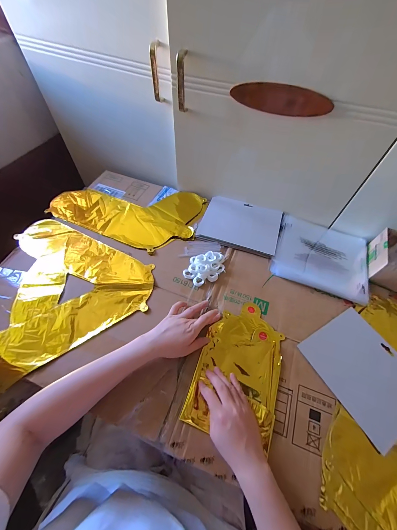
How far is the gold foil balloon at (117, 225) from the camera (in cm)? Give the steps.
Endpoints: (46, 210), (201, 216)
Physical span ≈ 43.5 cm
Span in the image = sqrt((201 - 46)^2 + (216 - 210)^2) = 155 px
Focal length ≈ 220 px
Depth = focal length * physical span / span in the image = 220 * 43.5 / 155 = 61.7 cm
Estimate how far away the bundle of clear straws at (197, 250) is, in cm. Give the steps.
Endpoints: (178, 255), (221, 248)
Physical span ≈ 10.8 cm
Span in the image = sqrt((221 - 178)^2 + (255 - 248)^2) = 44 px
Depth = focal length * physical span / span in the image = 220 * 10.8 / 44 = 54.0 cm
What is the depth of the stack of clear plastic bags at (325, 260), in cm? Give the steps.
Endpoints: (276, 247), (368, 277)
Physical span ≈ 24.8 cm
Span in the image = sqrt((368 - 276)^2 + (277 - 247)^2) = 97 px
Depth = focal length * physical span / span in the image = 220 * 24.8 / 97 = 56.2 cm
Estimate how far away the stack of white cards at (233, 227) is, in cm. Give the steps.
Endpoints: (202, 216), (278, 236)
Physical span ≈ 21.6 cm
Span in the image = sqrt((278 - 202)^2 + (236 - 216)^2) = 79 px
Depth = focal length * physical span / span in the image = 220 * 21.6 / 79 = 60.2 cm
